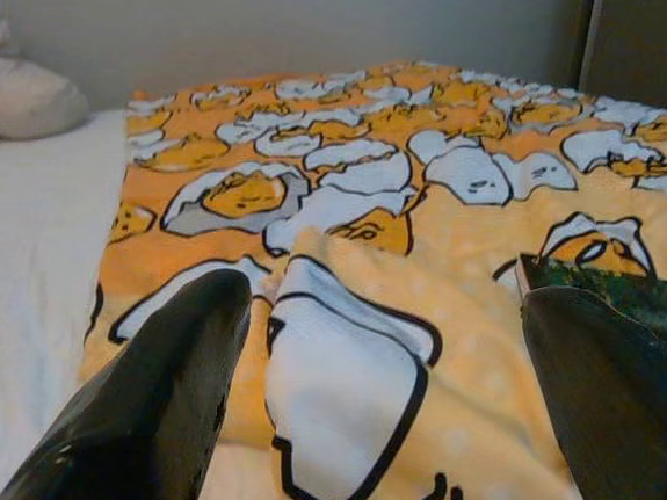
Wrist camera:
Q1. How far does the camera sit from the surface at x=486, y=487 (centimetres)?
A1. 18.9 centimetres

Q2. Find the distance between the surface at x=11, y=337 and the camera. (in centimetres)
A2. 37.9 centimetres

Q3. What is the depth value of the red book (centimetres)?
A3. Not in this picture

Q4. Need to know the nearer one: the pale pillow or the surface at x=535, y=128.
A4. The surface at x=535, y=128

